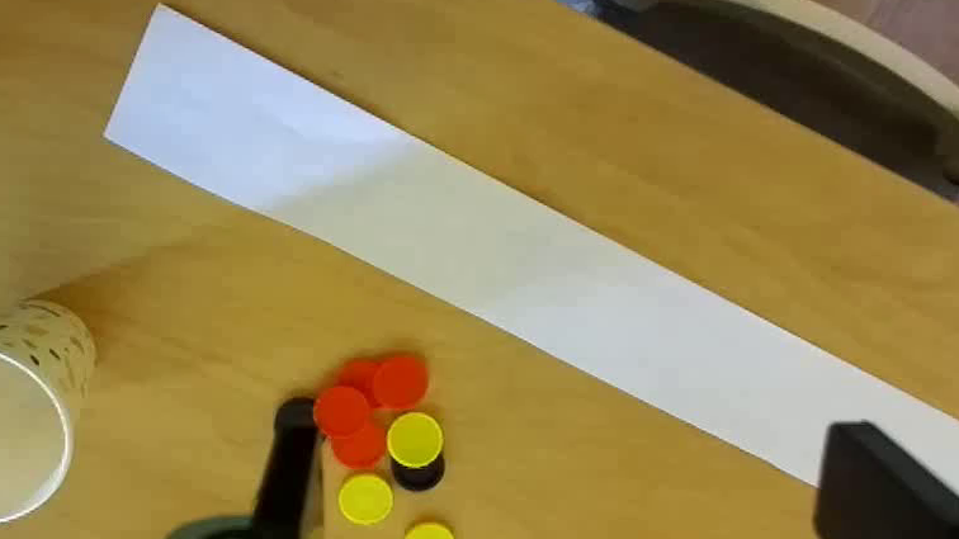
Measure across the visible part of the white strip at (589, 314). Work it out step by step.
Physical size ≈ 7.2 cm
Endpoints: (565, 361), (625, 248)
Size in pixels = √((625 − 565)² + (361 − 248)²) = 128 px
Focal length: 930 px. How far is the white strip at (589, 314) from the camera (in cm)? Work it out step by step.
Depth = focal length × physical size ÷ size in pixels = 930 × 7.2 ÷ 128 = 52.3 cm
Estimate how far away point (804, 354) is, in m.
0.548
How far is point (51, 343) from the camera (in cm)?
43.9
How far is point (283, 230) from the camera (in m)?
0.499
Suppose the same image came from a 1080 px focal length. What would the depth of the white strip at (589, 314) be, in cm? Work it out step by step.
Depth = focal length × physical size ÷ size in pixels = 1080 × 7.2 ÷ 128 = 60.8 cm
